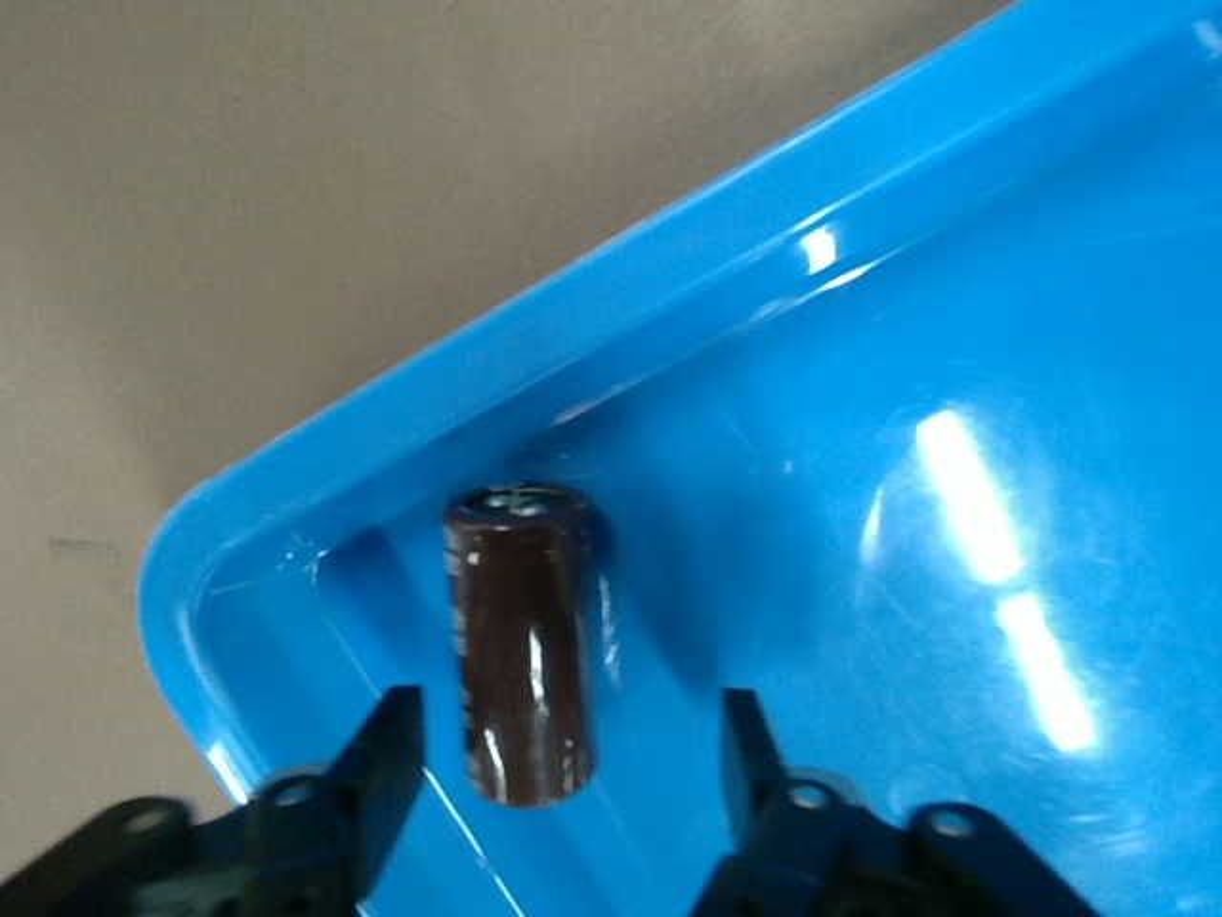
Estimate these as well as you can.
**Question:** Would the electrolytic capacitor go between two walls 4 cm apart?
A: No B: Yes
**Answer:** B

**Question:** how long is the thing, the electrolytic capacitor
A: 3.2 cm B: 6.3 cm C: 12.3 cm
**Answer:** B

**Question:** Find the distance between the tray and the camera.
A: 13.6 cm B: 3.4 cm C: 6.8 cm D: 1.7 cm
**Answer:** A

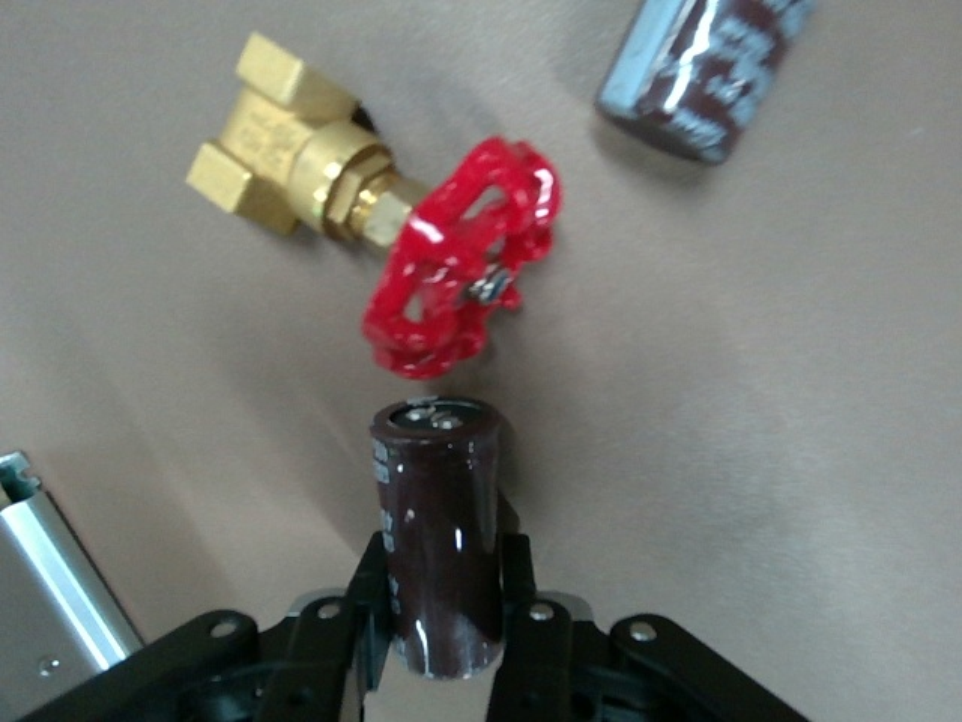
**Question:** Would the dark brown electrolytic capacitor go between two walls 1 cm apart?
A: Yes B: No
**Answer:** B

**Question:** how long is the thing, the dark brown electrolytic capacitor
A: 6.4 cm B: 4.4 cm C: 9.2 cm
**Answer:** A

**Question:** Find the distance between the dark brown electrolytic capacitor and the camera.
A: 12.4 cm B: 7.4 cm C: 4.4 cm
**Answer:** A

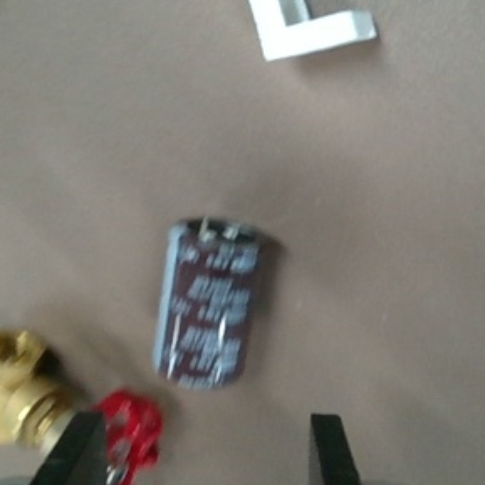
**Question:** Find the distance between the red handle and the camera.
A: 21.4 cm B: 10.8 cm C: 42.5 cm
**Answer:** A

